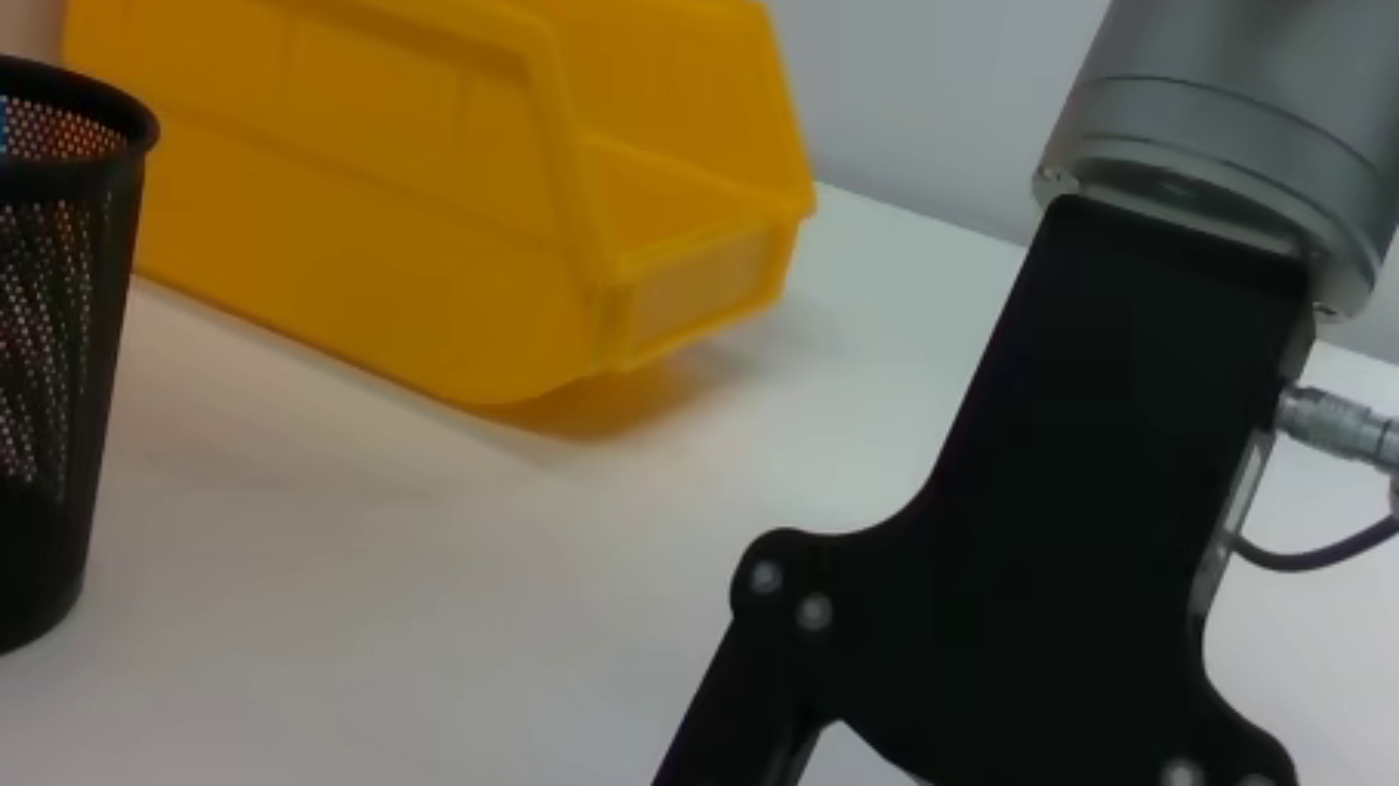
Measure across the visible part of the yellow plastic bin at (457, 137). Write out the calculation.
Physical size: about 23.7 cm
Opposite edges: (59, 47), (789, 253)
Apparent size = sqrt((789 - 59)^2 + (253 - 47)^2) = 759 px
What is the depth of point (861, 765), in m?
0.402
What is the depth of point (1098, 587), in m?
0.250
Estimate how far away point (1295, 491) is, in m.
0.624
